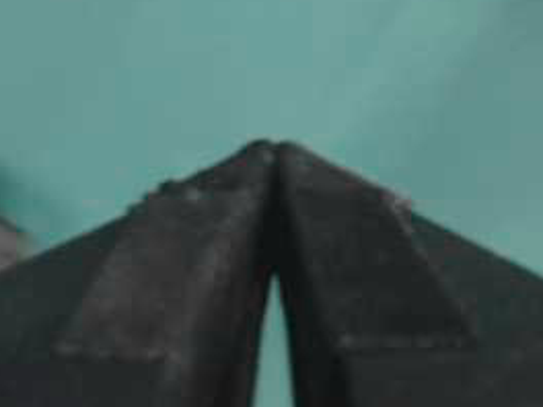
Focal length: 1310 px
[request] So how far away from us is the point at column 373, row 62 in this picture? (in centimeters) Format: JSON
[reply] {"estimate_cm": 44.2}
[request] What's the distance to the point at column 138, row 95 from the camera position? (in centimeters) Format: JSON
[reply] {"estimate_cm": 42.8}
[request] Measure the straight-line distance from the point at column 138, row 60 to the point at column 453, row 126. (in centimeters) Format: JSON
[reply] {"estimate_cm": 11.3}
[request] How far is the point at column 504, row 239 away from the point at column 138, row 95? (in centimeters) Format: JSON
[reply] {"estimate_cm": 14.4}
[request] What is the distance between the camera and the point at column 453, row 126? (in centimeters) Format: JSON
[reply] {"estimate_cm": 45.7}
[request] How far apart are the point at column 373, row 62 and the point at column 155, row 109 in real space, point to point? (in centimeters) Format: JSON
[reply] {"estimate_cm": 7.6}
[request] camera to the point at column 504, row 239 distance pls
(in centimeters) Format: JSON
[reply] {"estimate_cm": 47.4}
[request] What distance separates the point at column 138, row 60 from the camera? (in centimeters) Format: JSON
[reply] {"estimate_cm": 42.5}
